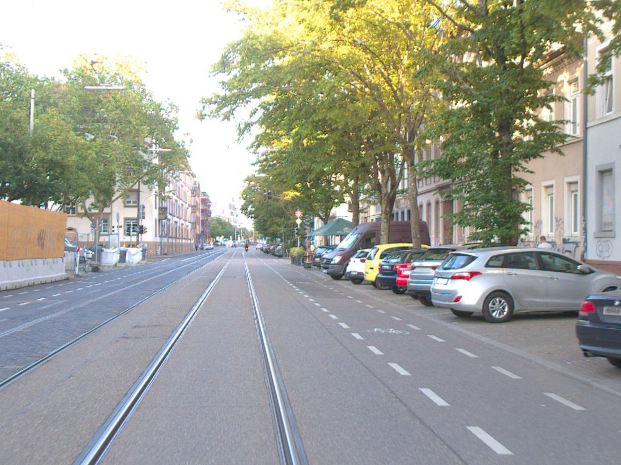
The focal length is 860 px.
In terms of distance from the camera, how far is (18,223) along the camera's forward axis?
103 feet

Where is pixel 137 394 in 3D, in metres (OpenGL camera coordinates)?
(-1.77, -1.58, -8.67)

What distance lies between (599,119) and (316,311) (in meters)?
11.8

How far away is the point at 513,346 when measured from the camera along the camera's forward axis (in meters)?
14.0

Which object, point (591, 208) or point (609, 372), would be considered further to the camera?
point (591, 208)

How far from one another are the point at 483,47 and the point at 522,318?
20.2 ft

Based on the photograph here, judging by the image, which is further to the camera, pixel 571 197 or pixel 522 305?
pixel 571 197

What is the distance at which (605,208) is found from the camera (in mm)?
26686

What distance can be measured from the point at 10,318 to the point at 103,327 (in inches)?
135

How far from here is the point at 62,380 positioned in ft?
31.8

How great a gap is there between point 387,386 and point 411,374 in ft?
3.91

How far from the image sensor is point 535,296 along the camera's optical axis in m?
18.2

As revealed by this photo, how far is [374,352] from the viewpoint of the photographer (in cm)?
1278

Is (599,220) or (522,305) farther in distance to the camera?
(599,220)

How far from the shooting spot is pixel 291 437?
6875 millimetres

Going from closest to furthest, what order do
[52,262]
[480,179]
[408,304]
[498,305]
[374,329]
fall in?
[374,329], [498,305], [480,179], [408,304], [52,262]

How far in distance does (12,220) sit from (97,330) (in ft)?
54.2

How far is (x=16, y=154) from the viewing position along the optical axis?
46248mm

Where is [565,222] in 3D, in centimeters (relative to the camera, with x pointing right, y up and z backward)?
(857, 33, -2940)

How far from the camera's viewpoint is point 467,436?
7.20 m

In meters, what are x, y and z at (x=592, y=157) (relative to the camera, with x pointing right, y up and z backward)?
(8.77, 2.25, -27.25)

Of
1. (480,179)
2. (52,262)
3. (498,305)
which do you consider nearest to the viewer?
(498,305)

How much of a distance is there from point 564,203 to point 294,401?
904 inches
